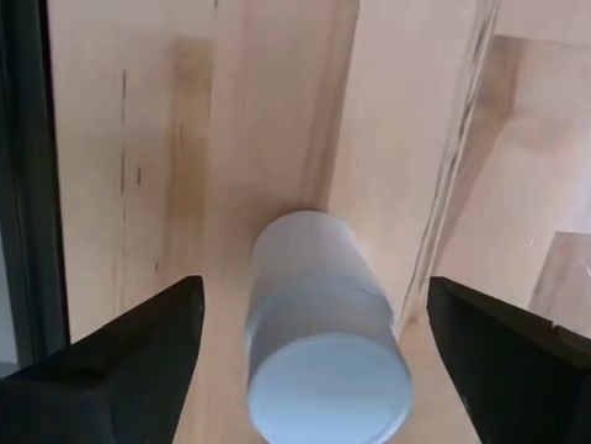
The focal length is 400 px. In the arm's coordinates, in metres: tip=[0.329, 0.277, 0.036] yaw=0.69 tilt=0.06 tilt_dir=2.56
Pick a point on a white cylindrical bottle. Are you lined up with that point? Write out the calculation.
White cylindrical bottle: pixel (321, 327)
Going straight down, the gripper lands at: (323, 290)
Error right in the picture ≈ -0.003 m
Error up in the picture ≈ 0.006 m, after correcting for the viewing angle (in raw pixels, the point is below the landing spot)
Picture right, in the arm's axes = (cos(yaw), sin(yaw)) = (cos(0.69), sin(0.69)) = (0.771, 0.637)
Picture up, in the arm's axes = (-sin(yaw), cos(yaw)) = (-0.637, 0.771)
Move = error right * picture right + error up * picture up = -0.003 * (0.771, 0.637) + 0.006 * (-0.637, 0.771) = (-0.006, 0.003) m
New position = tip + move = (0.329, 0.277) + (-0.006, 0.003) = (0.323, 0.280) m
Length of the move = sqrt((-0.006)^2 + 0.003^2) = 0.007 m
Lined up (within 0.02 m)? 0.007 < 0.02, so yes
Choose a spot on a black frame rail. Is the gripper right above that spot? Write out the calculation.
Black frame rail: pixel (12, 185)
Going straight down, the gripper lands at: (323, 290)
Error right in the picture ≈ -0.106 m
Error up in the picture ≈ 0.021 m
Picture right, in the arm's axes = (cos(yaw), sin(yaw)) = (cos(0.69), sin(0.69)) = (0.771, 0.637)
Picture up, in the arm's axes = (-sin(yaw), cos(yaw)) = (-0.637, 0.771)
Move = error right * picture right + error up * picture up = -0.106 * (0.771, 0.637) + 0.021 * (-0.637, 0.771) = (-0.095, -0.051) m
New position = tip + move = (0.329, 0.277) + (-0.095, -0.051) = (0.234, 0.226) m
Length of the move = sqrt((-0.095)^2 + (-0.051)^2) = 0.108 m
Lined up (within 0.02 m)? 0.108 >= 0.02, so no
